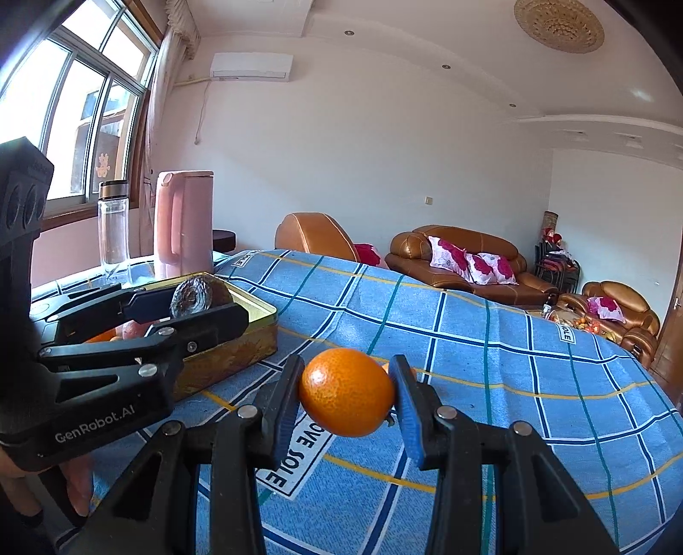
shallower of the spot at (378, 331) and the spot at (491, 478): spot at (491, 478)
distance camera to the spot at (474, 106) (m): 2.4
range to the spot at (210, 153) (m): 2.0
the spot at (193, 369) z-depth (m): 0.2
the spot at (268, 230) range from camera (m): 2.5
